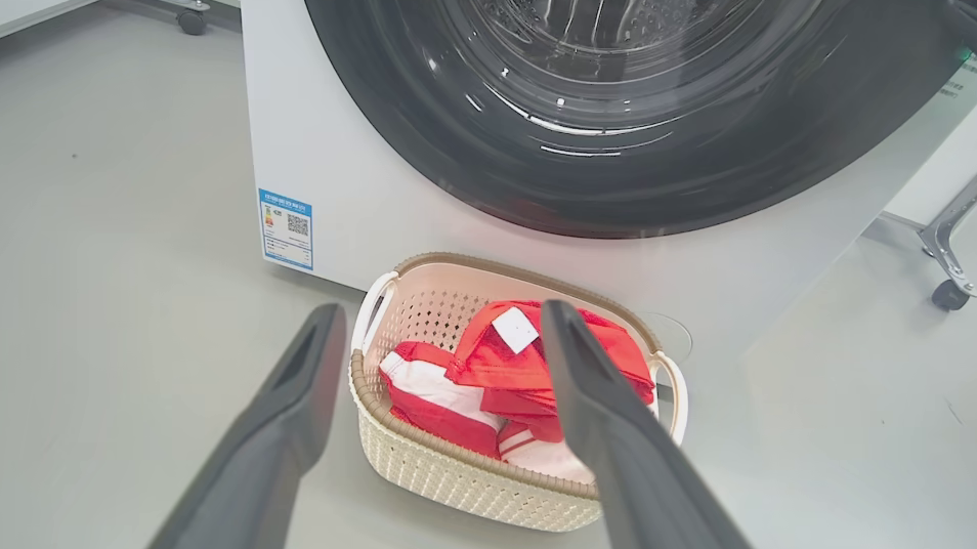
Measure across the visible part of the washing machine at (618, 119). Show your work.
Actual span ≈ 62.9 cm
Opposite edges: (251, 119), (960, 119)
Span in pixels = 960 − 251 = 709 px
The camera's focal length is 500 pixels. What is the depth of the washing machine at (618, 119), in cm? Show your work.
Depth = focal length × actual span / span in pixels = 500 × 62.9 / 709 = 44.4 cm
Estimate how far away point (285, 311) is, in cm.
59.0
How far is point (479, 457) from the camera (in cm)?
41.3
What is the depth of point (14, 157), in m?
0.622
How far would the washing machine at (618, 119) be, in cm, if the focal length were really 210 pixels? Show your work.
Depth = focal length × actual span / span in pixels = 210 × 62.9 / 709 = 18.6 cm
